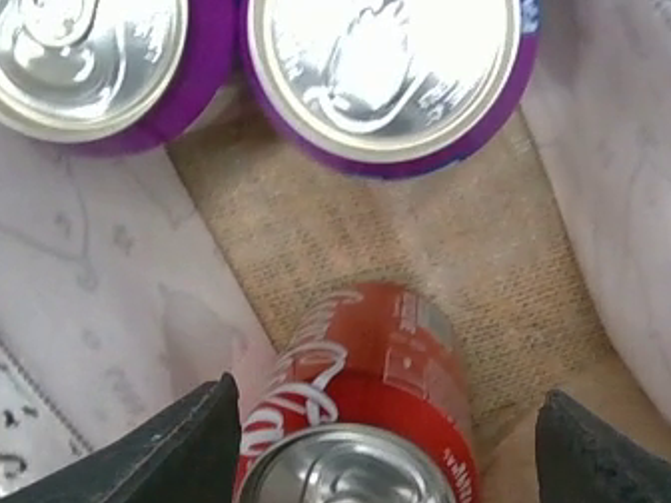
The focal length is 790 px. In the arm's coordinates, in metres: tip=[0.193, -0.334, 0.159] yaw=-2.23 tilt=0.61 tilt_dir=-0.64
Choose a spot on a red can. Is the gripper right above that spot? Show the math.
Red can: pixel (356, 456)
Spot straight below the gripper: (396, 253)
Error right in the picture ≈ -0.007 m
Error up in the picture ≈ -0.025 m
Picture right, in the arm's axes = (cos(yaw), sin(yaw)) = (cos(-2.23), sin(-2.23)) = (-0.612, -0.790)
Picture up, in the arm's axes = (-sin(yaw), cos(yaw)) = (0.790, -0.612)
Move = error right · picture right + error up · picture up = -0.007 · (-0.612, -0.790) + (-0.025) · (0.790, -0.612) = (-0.015, 0.021) m
New position = tip + move = (0.193, -0.334) + (-0.015, 0.021) = (0.178, -0.313) m
Length of the move = √((-0.015)² + 0.021²) = 0.026 m
Lined up (within 0.02 m)? 0.026 ≥ 0.02, so no
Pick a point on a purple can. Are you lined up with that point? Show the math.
Purple can: pixel (392, 6)
Spot straight below the gripper: (396, 253)
Error right in the picture ≈ 0.001 m
Error up in the picture ≈ 0.073 m
Picture right, in the arm's axes = (cos(yaw), sin(yaw)) = (cos(-2.23), sin(-2.23)) = (-0.612, -0.790)
Picture up, in the arm's axes = (-sin(yaw), cos(yaw)) = (0.790, -0.612)
Move = error right · picture right + error up · picture up = 0.001 · (-0.612, -0.790) + 0.073 · (0.790, -0.612) = (0.057, -0.045) m
New position = tip + move = (0.193, -0.334) + (0.057, -0.045) = (0.250, -0.379) m
Length of the move = √(0.057² + (-0.045)²) = 0.073 m
Lined up (within 0.02 m)? 0.073 ≥ 0.02, so no
